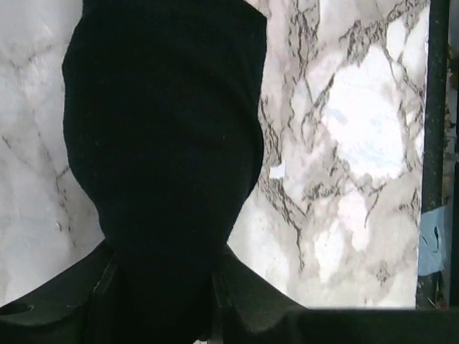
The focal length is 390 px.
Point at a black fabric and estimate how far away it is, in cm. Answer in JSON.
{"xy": [166, 56], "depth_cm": 9.9}
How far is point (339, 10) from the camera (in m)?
0.16
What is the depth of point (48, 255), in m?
0.15
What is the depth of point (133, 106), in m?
0.10
